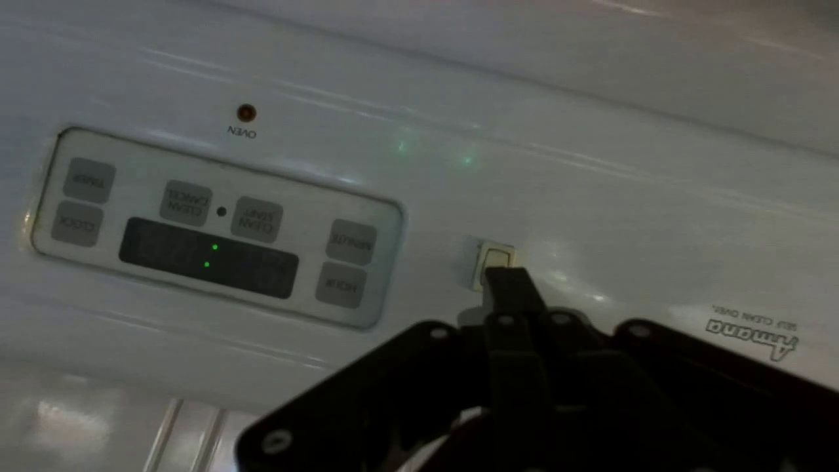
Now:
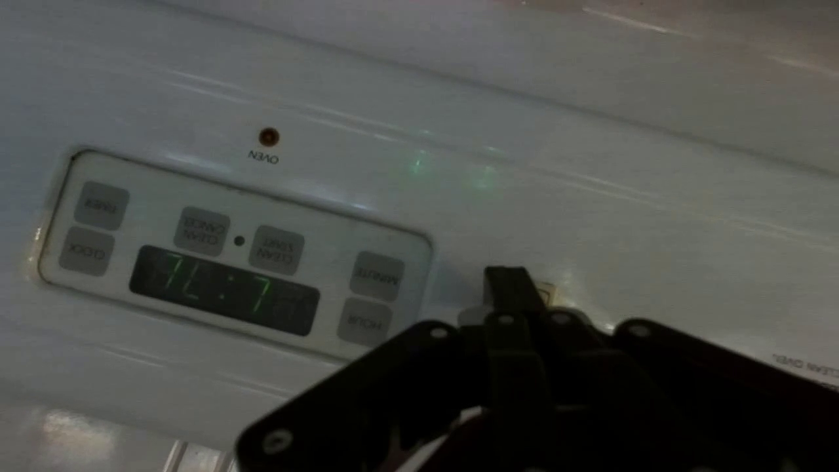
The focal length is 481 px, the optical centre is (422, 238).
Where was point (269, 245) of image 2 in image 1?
[249, 215]
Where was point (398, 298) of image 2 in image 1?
[371, 262]
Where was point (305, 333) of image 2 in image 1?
[286, 296]
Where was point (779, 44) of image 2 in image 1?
[732, 19]
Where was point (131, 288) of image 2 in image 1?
[121, 258]
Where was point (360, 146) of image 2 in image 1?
[333, 121]
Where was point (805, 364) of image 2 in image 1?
[740, 314]
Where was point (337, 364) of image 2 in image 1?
[316, 325]
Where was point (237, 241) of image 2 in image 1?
[219, 212]
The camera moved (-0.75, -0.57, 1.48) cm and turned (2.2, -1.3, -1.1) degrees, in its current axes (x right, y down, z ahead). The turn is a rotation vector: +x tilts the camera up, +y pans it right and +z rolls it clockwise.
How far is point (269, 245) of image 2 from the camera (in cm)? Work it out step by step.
Match in image 1: (249, 215)
Lens distortion: small
With the camera's turn undone = (249, 215) rotated by (-2.2, 1.3, 1.1) degrees = (262, 230)
Shift in y = 230 - 245 = -15 px
Pixels from centre = 230 - 238 = -8 px
Depth = (focal length × move down - pixels from centre × move ahead) / shift = (481 × (-0.57) - (-8) × 1.48) / (-15) = (-274.17 - (-11.84)) / (-15) = -262.33 / (-15) = 17.5 cm
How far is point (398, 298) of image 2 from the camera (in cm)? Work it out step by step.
Match in image 1: (371, 262)
Lens distortion: small
With the camera's turn undone = (371, 262) rotated by (-2.2, 1.3, 1.1) degrees = (381, 280)
Shift in y = 280 - 298 = -18 px
Pixels from centre = 280 - 238 = 42 px
Depth = (focal length × move down - pixels from centre × move ahead) / shift = (481 × (-0.57) - 42 × 1.48) / (-18) = (-274.17 - 62.16) / (-18) = -336.33 / (-18) = 18.7 cm
